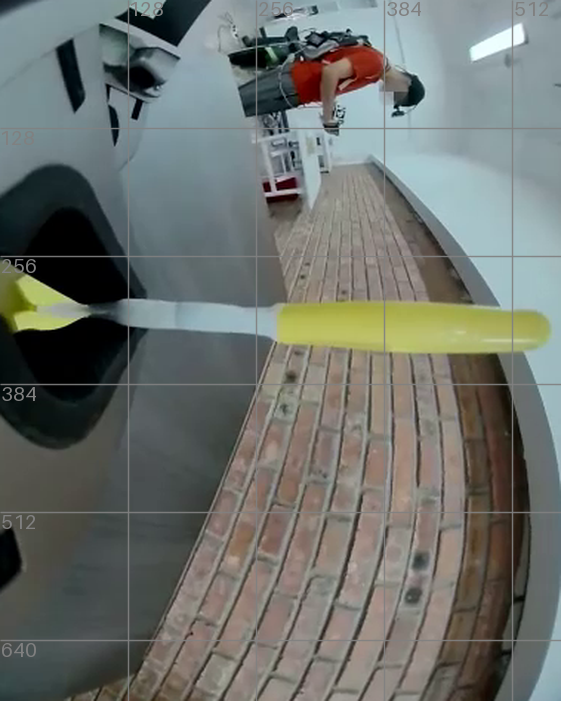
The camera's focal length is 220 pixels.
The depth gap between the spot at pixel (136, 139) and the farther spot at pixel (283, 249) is 953mm.
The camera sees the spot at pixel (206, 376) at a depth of 396mm.
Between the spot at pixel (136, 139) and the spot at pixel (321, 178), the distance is 2725mm.
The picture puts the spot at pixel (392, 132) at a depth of 2174mm.
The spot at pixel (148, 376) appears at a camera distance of 267mm.
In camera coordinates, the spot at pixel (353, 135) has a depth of 2317mm.
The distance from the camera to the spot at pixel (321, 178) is 2149mm.
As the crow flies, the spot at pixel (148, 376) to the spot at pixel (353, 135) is 3943mm.
